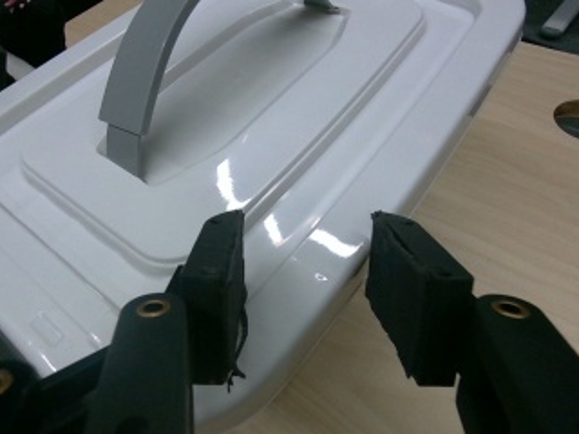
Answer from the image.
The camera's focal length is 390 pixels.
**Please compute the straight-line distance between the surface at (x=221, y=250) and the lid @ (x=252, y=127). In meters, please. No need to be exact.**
Just about 0.08 meters.

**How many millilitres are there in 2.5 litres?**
There are 2500 millilitres in 2.5 litres.

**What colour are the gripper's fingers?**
The gripper's fingers are black.

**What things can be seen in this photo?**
The photo shows a plastic container with a lid and a handle, two gripper fingers, and a wooden tabletop with a round hole.

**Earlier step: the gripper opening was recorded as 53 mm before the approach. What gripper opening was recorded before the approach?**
The recorded gripper opening was 53 mm.

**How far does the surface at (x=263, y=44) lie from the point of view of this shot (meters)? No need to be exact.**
It's 0.18 meters away.

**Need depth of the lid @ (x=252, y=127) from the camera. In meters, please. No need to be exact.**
0.15 meters or so.

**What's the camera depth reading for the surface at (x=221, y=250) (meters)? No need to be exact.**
Estimated at 0.08 meters.

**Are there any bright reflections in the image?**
Yes, on the glossy plastic surface.

